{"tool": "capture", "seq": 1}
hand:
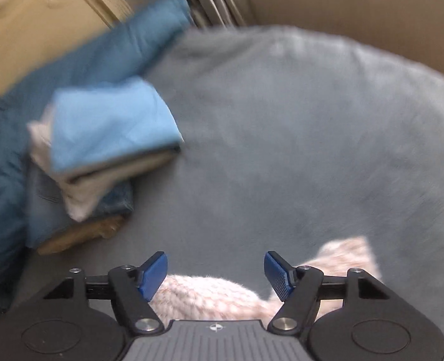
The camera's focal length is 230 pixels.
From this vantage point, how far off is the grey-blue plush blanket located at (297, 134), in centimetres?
around 38.5cm

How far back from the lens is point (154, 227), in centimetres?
around 41.1cm

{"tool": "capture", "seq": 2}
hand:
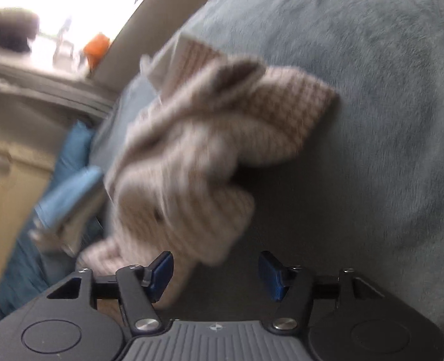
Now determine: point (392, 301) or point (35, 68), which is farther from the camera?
point (35, 68)

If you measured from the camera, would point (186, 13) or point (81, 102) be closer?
point (186, 13)

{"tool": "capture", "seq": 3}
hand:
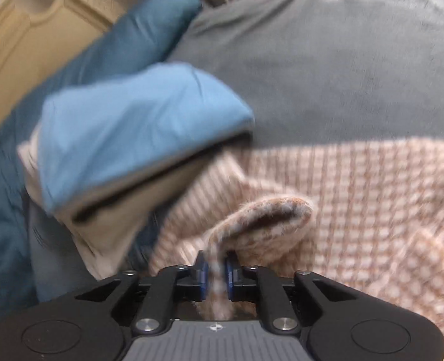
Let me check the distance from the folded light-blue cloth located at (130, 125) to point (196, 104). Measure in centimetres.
around 6.5cm

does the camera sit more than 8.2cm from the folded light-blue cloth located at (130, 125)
yes

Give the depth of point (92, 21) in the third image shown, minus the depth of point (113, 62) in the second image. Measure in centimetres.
-64.9cm

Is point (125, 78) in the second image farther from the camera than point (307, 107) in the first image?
yes

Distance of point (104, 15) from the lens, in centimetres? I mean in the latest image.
around 78.4cm

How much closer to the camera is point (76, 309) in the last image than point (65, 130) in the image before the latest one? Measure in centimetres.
139.1cm

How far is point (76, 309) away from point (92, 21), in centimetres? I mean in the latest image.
around 115.5cm

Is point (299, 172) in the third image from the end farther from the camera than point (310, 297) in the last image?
yes

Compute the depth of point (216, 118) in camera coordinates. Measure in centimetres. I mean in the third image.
around 21.5cm

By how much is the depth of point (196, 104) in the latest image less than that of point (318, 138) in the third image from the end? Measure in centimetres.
15.1cm

